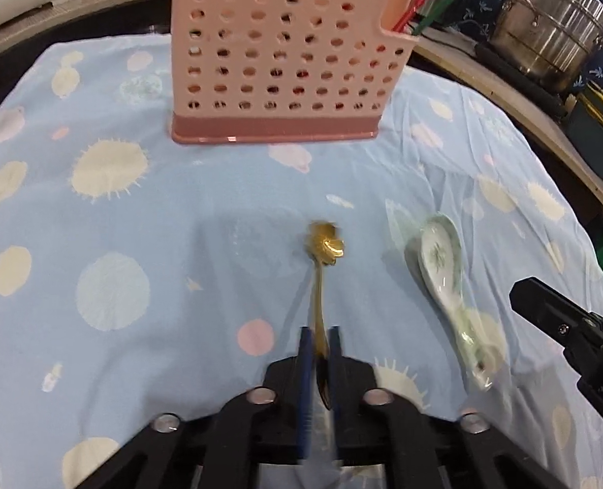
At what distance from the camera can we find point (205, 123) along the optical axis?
21.6 centimetres

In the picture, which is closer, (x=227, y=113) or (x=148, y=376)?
(x=148, y=376)

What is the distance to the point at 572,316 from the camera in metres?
0.097

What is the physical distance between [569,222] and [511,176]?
3.89 inches

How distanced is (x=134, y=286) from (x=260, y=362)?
0.079 metres

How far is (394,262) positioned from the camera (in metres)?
0.198

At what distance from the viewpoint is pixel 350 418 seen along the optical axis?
7.1 cm

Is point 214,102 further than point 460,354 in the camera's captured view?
Yes

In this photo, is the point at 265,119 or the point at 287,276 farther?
the point at 265,119

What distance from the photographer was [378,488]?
0.115m

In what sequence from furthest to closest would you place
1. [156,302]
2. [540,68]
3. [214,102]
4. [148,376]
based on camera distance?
[540,68]
[214,102]
[156,302]
[148,376]

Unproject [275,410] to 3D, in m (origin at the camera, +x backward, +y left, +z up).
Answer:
(-0.074, 0.007, -0.044)

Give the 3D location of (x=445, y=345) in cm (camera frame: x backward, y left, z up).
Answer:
(-17.0, -8.7, -6.1)

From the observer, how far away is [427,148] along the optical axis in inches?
11.08

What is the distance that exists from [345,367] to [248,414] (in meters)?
0.037

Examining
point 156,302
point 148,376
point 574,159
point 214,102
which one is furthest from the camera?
point 574,159

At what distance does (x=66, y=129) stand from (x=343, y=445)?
0.302 metres

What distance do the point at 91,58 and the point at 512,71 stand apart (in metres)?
0.814

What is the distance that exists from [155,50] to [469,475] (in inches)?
16.27

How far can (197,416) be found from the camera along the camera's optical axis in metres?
0.123

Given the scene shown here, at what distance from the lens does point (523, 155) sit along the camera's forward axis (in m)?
0.334

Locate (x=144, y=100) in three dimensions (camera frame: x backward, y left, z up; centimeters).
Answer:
(-24.5, 15.0, 13.6)

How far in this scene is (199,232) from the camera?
0.593ft
